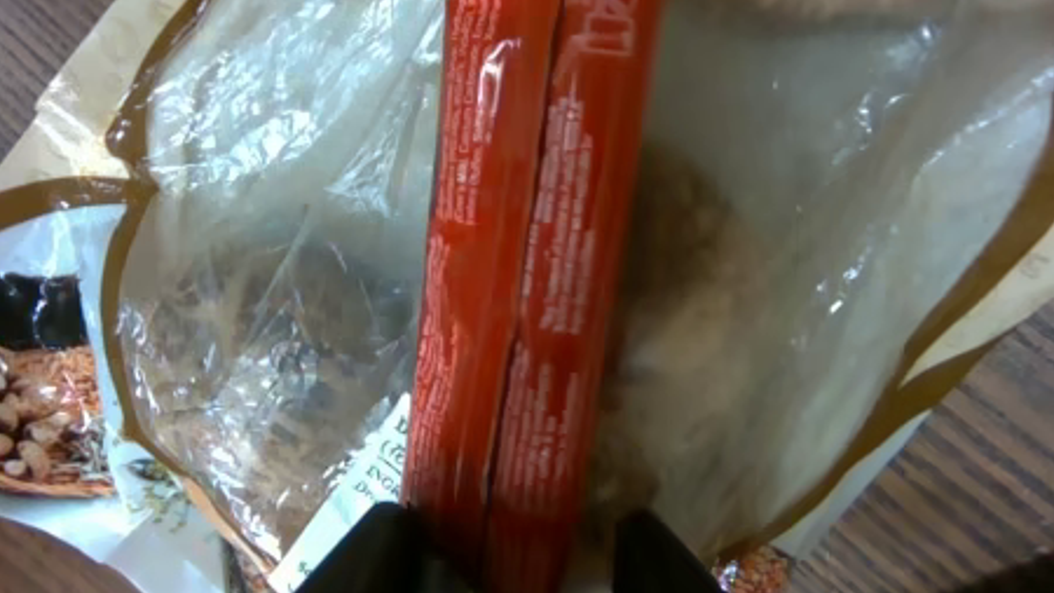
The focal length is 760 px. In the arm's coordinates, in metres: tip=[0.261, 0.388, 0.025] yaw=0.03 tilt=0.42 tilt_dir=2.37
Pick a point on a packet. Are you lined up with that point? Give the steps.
Packet: at (947, 104)
Spot straight below the gripper: (520, 545)
Gap right in the picture ≈ 0.046 m
Gap up in the picture ≈ 0.055 m
Picture right, in the arm's axes = (cos(yaw), sin(yaw)) = (cos(0.03), sin(0.03)) = (1.000, 0.030)
Picture up, in the arm's axes = (-sin(yaw), cos(yaw)) = (-0.030, 1.000)
Move = gap right × picture right + gap up × picture up = 0.046 × (1.000, 0.030) + 0.055 × (-0.030, 1.000) = (0.044, 0.056) m
New position = tip + move = (0.261, 0.388) + (0.044, 0.056) = (0.305, 0.444) m
Distance to move = √(0.044² + 0.056²) = 0.071 m
Lined up (within 0.02 m)? 0.071 ≥ 0.02, so no
